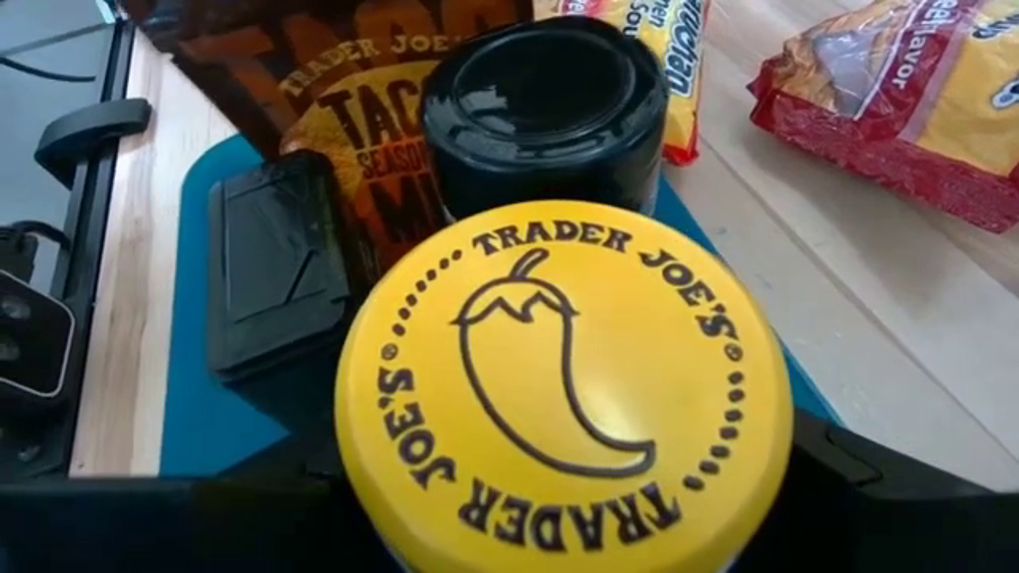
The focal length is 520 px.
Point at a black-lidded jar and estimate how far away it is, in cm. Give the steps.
Pixel: (545, 99)
Edge pixels: (420, 120), (665, 112)
Size in the image = sqrt((665 - 420)^2 + (120 - 112)^2) = 245 px
Real size ≈ 4.0 cm
Depth = focal length * real size / size in the image = 520 * 4.0 / 245 = 8.5 cm
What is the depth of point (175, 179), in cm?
26.3
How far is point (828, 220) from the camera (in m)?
0.199
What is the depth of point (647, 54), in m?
0.088
